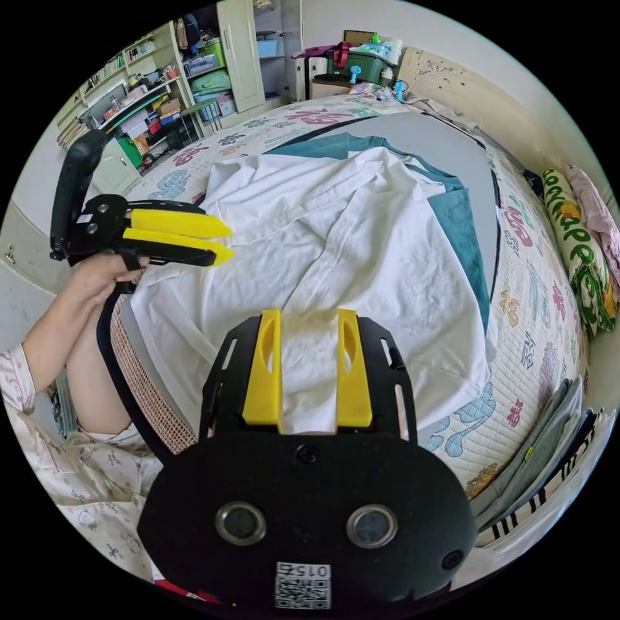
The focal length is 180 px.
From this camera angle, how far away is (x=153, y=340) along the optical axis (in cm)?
16.8

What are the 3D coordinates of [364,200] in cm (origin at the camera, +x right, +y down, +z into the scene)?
(7.4, -16.0, 21.3)

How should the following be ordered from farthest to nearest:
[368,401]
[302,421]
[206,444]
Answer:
[302,421] > [368,401] > [206,444]

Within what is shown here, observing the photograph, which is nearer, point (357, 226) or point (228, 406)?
point (228, 406)

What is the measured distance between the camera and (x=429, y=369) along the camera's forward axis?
0.504ft

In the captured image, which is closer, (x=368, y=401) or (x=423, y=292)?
(x=368, y=401)

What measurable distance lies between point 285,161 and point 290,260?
224 millimetres

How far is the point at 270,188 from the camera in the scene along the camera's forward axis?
0.225 metres

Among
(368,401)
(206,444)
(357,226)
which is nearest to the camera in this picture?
(206,444)

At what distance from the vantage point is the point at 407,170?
23.7cm

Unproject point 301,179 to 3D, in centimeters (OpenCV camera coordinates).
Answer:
(-1.3, -20.8, 22.9)

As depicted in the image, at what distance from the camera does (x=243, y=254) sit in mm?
190

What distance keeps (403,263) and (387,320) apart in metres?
0.073

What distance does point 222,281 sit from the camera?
0.181 meters

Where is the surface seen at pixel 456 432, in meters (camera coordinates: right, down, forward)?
(0.204, 0.158, 0.173)

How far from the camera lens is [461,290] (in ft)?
0.571

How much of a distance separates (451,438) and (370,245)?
0.278 meters

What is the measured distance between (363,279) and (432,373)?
11.7 centimetres

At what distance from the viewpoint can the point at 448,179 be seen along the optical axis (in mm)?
234

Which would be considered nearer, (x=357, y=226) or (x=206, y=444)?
(x=206, y=444)

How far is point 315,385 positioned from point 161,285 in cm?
22.2

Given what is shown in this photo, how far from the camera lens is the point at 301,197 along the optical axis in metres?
0.215

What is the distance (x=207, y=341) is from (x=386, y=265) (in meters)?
0.202
